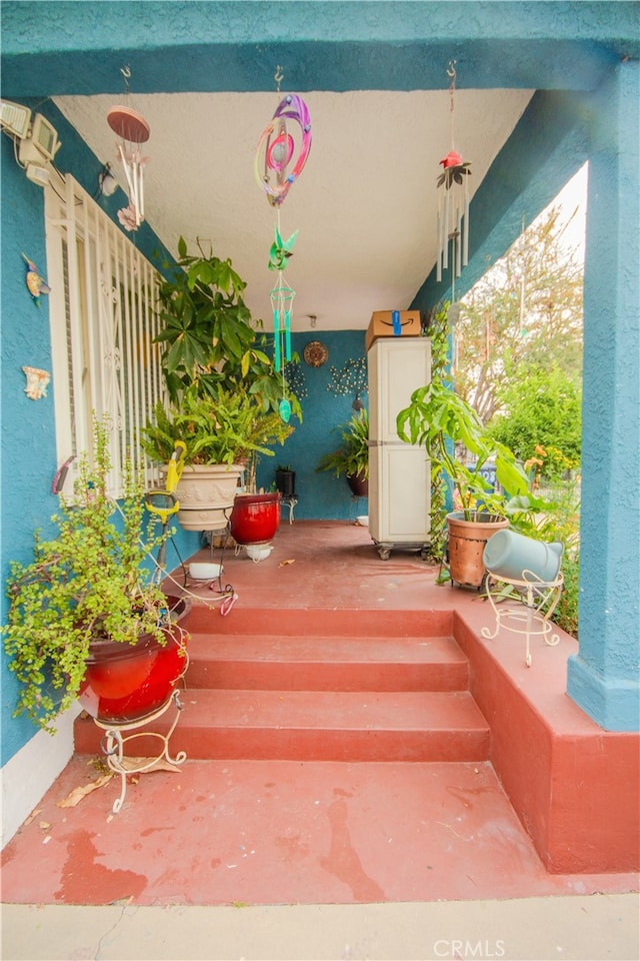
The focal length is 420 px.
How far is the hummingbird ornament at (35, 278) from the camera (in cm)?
158.9
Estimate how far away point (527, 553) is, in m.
1.77
